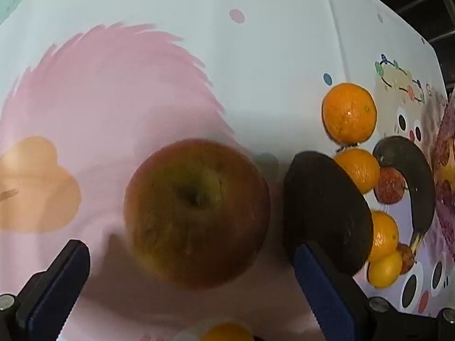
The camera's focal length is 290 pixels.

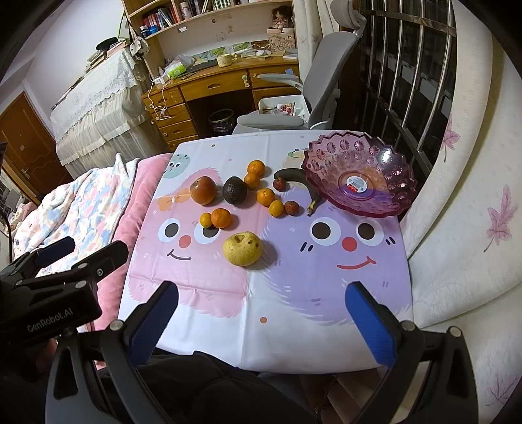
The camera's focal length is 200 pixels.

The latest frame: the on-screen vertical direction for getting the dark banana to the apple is down
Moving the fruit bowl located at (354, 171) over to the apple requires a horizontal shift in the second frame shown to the left.
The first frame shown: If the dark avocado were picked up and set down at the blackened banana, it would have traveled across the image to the right.
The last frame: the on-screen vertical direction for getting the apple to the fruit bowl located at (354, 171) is up
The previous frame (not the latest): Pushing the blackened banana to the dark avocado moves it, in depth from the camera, closer
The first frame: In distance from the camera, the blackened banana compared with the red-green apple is farther.
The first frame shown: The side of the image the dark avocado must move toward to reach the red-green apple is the left.
